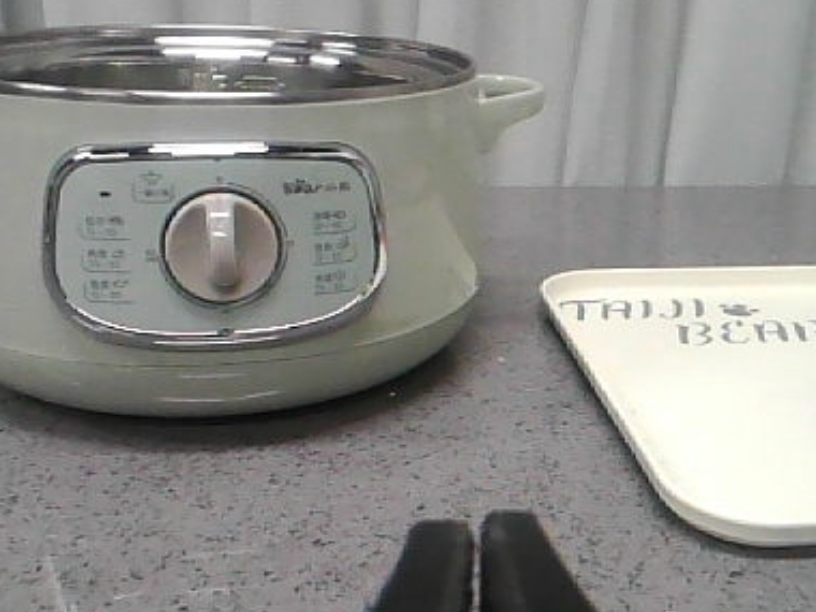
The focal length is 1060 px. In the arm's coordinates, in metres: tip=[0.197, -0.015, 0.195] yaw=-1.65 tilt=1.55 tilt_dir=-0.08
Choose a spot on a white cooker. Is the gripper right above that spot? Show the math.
White cooker: pixel (183, 220)
Going straight down, the gripper lands: below the picture
Error right in the picture ≈ -0.093 m
Error up in the picture ≈ 0.253 m
Picture right, in the arm's axes = (cos(yaw), sin(yaw)) = (cos(-1.65), sin(-1.65)) = (-0.079, -0.997)
Picture up, in the arm's axes = (-sin(yaw), cos(yaw)) = (0.997, -0.079)
Move = error right * picture right + error up * picture up = -0.093 * (-0.079, -0.997) + 0.253 * (0.997, -0.079) = (0.260, 0.073) m
Target = tip + move = (0.197, -0.015) + (0.260, 0.073) = (0.457, 0.058) m
Distance to move = sqrt(0.260^2 + 0.073^2) = 0.270 m
Lined up (within 0.02 m)? 0.270 >= 0.02, so no
